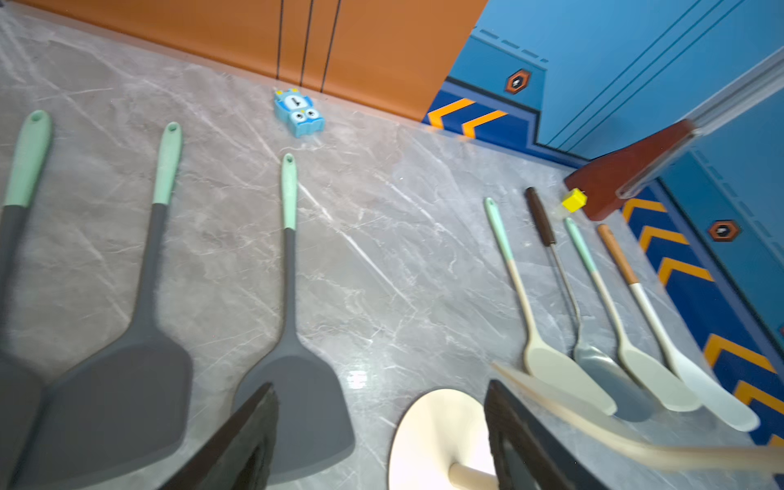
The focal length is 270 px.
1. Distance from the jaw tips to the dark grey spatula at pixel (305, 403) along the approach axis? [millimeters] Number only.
86
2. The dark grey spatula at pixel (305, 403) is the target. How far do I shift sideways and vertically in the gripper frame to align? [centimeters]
left by 6.6 / down by 13.0
